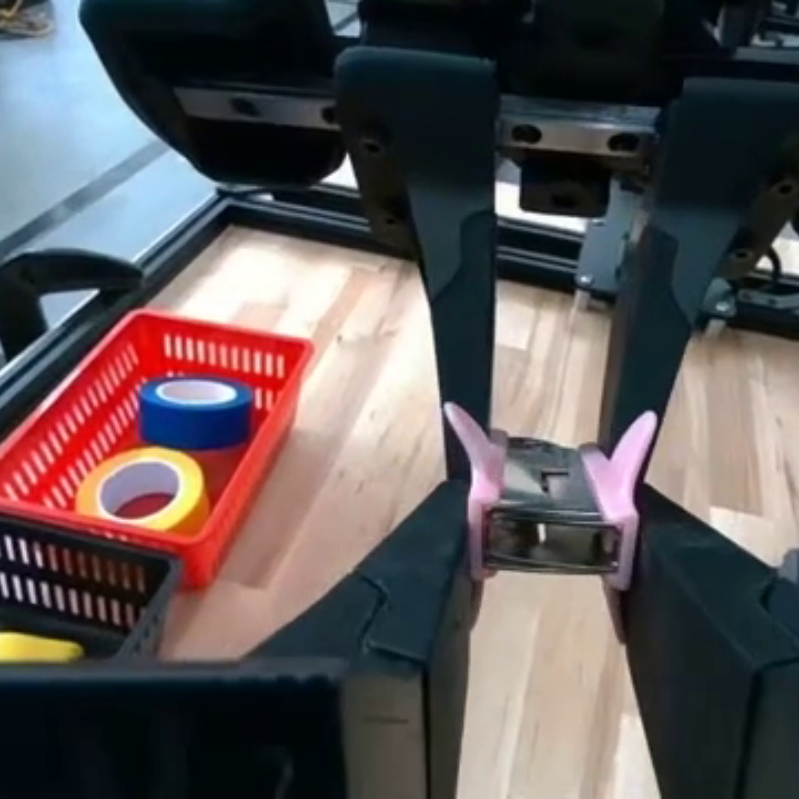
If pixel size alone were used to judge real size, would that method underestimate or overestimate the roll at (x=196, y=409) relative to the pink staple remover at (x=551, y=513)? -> underestimate
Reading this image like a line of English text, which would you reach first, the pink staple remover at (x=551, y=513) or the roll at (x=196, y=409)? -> the roll
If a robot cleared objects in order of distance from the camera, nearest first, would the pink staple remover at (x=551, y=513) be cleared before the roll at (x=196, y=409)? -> yes
